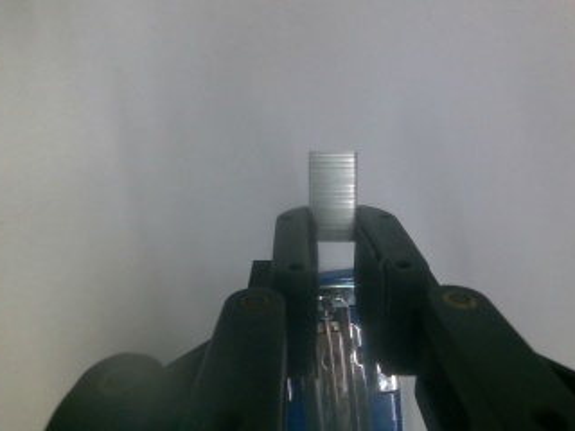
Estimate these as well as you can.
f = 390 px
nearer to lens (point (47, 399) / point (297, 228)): point (297, 228)
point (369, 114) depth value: 18cm
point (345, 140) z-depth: 18cm
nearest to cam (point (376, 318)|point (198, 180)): point (376, 318)
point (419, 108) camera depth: 18cm
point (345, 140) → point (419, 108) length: 4cm
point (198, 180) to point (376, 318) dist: 13cm
